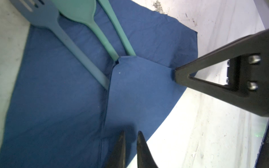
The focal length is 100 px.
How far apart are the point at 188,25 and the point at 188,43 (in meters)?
0.032

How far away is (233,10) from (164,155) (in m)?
0.327

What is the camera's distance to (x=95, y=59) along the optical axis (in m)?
0.094

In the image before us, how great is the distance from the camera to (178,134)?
0.130 meters

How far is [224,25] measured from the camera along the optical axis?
0.202 metres

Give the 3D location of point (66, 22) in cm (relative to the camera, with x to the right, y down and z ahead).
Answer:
(-6.2, -5.3, 8.6)

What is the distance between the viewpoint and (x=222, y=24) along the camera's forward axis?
200 mm

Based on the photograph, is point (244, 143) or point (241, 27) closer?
point (244, 143)

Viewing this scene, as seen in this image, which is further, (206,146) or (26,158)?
(206,146)

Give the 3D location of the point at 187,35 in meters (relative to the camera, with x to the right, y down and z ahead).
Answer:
(0.081, -0.070, 0.150)

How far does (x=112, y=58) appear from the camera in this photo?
99mm

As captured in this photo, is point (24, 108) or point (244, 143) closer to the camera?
point (24, 108)

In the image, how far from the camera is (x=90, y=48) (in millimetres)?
93

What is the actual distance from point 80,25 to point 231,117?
270 millimetres

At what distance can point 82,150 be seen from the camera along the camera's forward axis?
3.29 inches

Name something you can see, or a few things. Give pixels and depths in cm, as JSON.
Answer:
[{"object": "fork", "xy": [42, 17], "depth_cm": 7.1}, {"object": "spoon", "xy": [77, 10], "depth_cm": 8.3}]

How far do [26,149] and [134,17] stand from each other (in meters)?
0.154

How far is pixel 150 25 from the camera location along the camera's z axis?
0.411 feet
